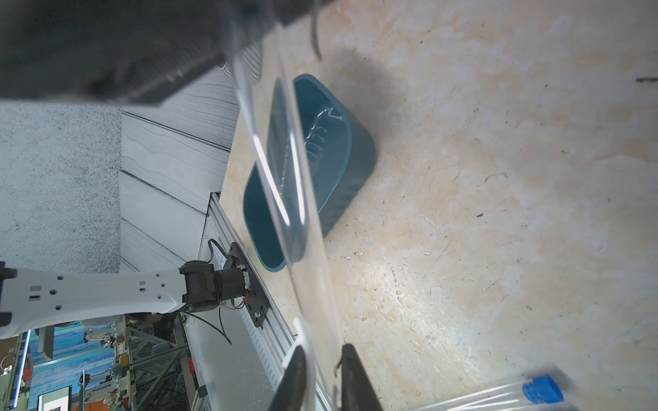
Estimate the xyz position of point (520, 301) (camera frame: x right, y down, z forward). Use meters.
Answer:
(0.161, 0.064, 0.188)

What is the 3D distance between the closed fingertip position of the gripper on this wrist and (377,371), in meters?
0.240

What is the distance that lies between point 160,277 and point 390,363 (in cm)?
37.3

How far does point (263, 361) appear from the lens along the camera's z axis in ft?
1.567

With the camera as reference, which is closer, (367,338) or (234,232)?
(367,338)

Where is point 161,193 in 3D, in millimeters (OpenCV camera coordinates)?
(-422, -60, 597)

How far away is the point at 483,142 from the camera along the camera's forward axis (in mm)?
205

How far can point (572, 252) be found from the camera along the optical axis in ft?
0.549

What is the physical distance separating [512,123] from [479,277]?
0.126 meters

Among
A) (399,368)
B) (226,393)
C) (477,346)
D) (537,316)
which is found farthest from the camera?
(226,393)

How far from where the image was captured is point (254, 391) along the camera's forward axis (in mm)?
502

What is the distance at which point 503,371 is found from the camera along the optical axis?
0.646 feet

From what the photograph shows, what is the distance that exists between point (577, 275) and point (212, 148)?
66.2cm

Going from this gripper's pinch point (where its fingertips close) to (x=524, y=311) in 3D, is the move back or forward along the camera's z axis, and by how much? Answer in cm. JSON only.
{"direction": "forward", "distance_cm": 9.1}

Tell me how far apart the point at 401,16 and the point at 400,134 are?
0.123 meters

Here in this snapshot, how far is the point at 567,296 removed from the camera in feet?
0.555

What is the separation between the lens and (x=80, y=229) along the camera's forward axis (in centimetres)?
55.0

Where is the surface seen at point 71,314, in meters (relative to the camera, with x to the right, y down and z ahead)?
(-0.320, 0.113, 0.290)

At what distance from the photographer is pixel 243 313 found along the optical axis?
538mm

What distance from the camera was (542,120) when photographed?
0.178 meters

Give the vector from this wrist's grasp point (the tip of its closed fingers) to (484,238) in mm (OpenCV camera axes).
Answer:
(142, -34, 110)

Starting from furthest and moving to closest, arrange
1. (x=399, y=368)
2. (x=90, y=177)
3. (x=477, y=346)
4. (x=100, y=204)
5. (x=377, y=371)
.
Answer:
(x=100, y=204), (x=90, y=177), (x=377, y=371), (x=399, y=368), (x=477, y=346)

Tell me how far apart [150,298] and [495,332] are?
1.482ft

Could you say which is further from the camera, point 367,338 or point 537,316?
point 367,338

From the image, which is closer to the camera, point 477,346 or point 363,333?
point 477,346

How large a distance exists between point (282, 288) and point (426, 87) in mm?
366

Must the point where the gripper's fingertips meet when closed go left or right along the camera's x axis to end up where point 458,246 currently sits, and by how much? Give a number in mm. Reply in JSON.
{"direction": "right", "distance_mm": 128}
